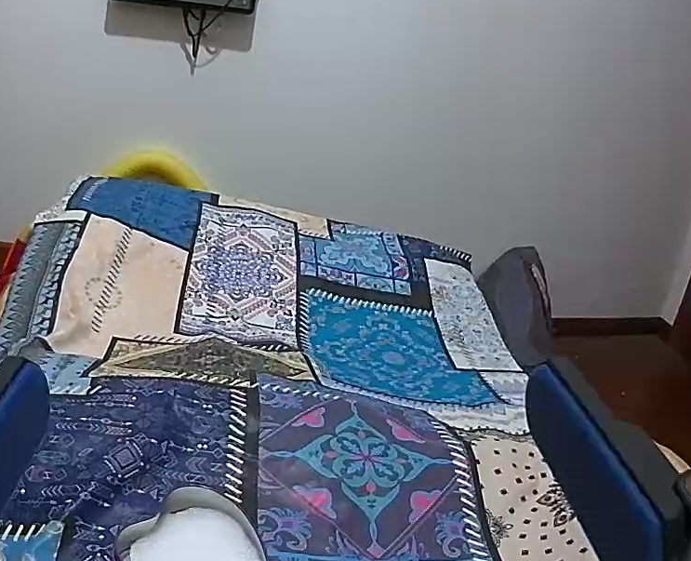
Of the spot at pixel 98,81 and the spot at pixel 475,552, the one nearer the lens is the spot at pixel 475,552.
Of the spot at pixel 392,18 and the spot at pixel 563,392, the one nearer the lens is the spot at pixel 563,392.
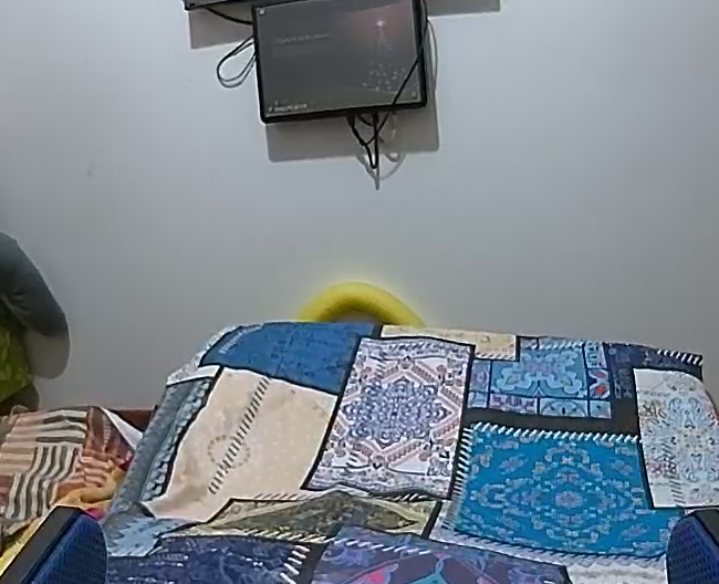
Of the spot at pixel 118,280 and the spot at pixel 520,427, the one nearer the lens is the spot at pixel 520,427.
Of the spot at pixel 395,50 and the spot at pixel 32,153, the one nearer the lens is the spot at pixel 395,50.
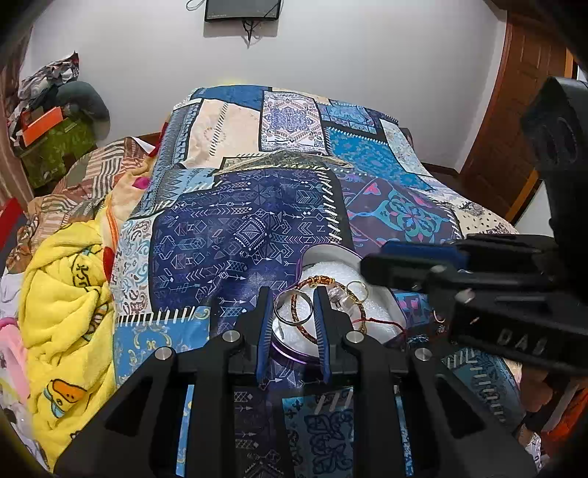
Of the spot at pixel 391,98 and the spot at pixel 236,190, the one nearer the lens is the spot at pixel 236,190.
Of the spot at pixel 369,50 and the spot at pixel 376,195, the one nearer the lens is the spot at pixel 376,195.
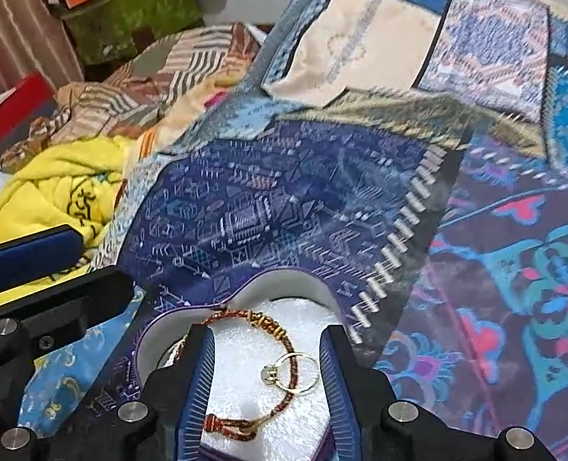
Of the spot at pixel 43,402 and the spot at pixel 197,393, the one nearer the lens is the spot at pixel 197,393.
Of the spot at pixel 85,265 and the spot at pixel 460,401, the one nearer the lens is the spot at pixel 460,401.
